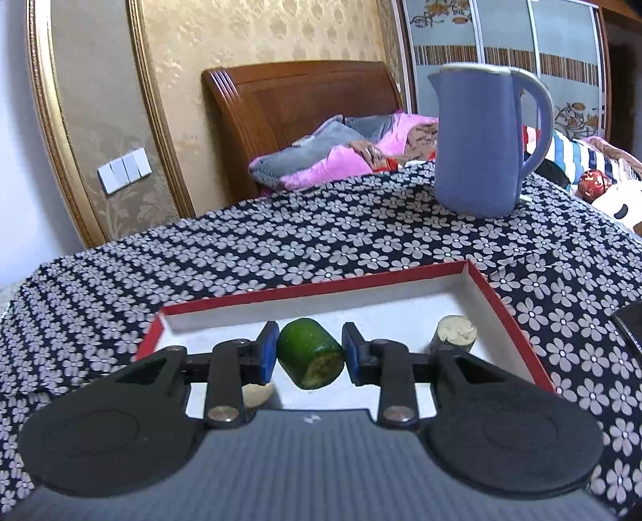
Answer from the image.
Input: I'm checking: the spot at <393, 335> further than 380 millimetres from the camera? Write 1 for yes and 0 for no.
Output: 0
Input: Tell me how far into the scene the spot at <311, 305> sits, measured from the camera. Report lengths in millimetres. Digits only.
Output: 277
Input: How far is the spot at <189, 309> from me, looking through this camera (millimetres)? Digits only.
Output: 271
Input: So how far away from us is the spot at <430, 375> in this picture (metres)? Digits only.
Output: 0.087
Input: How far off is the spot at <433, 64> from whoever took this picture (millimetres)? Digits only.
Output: 2599
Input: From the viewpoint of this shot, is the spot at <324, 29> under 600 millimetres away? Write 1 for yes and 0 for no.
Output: 0
